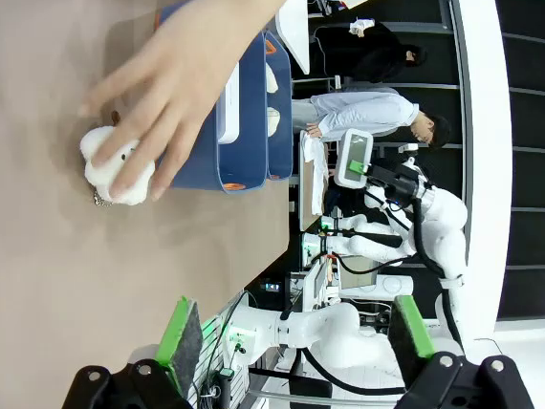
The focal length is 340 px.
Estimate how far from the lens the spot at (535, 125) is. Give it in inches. around 141.7in
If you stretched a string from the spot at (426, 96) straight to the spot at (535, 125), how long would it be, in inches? around 65.0in
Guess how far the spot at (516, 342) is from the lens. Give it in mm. around 3536mm
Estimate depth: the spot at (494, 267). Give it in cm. around 388.7cm
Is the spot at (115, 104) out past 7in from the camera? yes
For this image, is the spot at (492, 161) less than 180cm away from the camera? no
